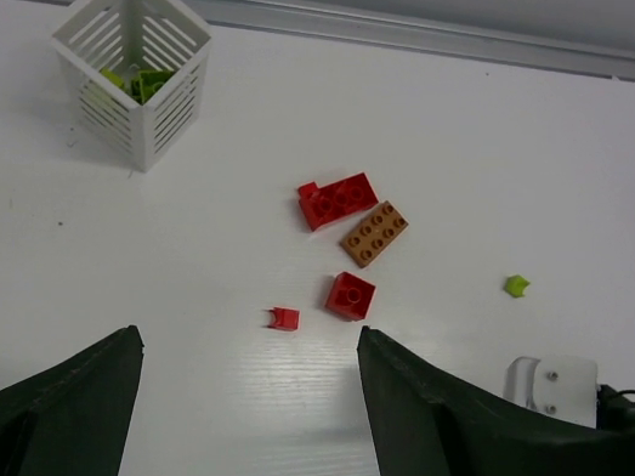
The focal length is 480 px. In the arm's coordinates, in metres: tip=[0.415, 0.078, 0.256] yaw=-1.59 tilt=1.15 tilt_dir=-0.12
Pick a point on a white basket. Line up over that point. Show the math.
White basket: pixel (120, 30)
Where the gripper would land: (197, 385)
Offset right in the image ≈ -0.072 m
Offset up in the image ≈ 0.267 m
Image right, in the arm's axes = (cos(yaw), sin(yaw)) = (cos(-1.59), sin(-1.59)) = (-0.019, -1.000)
Image up, in the arm's axes = (-sin(yaw), cos(yaw)) = (1.000, -0.019)
Move = offset right × image right + offset up × image up = -0.072 × (-0.019, -1.000) + 0.267 × (1.000, -0.019) = (0.268, 0.067) m
New position = tip + move = (0.415, 0.078) + (0.268, 0.067) = (0.683, 0.145) m
Distance to move = √(0.268² + 0.067²) = 0.276 m
Already lined up (within 0.02 m)? 0.276 ≥ 0.02, so no
